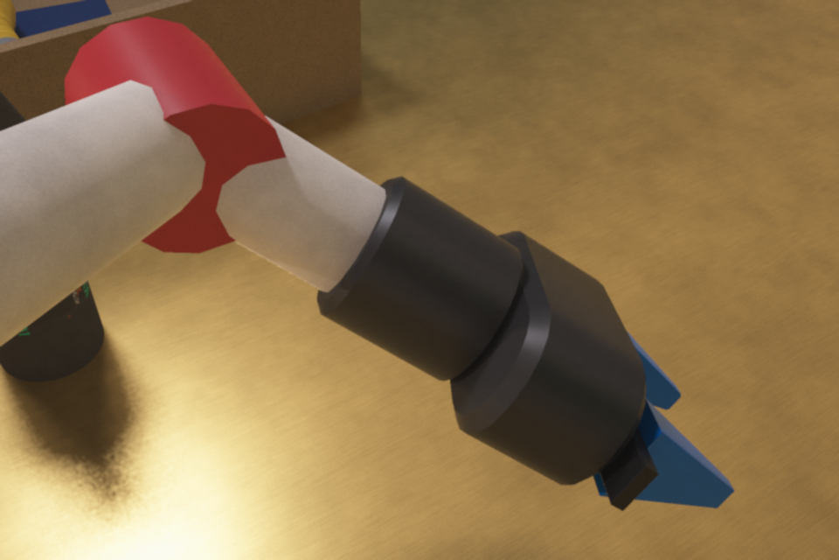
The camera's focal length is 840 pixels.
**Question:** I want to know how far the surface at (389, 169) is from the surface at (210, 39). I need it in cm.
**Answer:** 15.8

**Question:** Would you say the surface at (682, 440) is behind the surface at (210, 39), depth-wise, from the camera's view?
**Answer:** No

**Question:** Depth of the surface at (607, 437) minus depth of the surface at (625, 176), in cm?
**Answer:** -37.1

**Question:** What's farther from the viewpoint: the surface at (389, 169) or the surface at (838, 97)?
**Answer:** surface at (838, 97)

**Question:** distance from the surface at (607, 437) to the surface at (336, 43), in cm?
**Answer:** 47.3

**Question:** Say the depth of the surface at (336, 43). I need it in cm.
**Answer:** 65.8

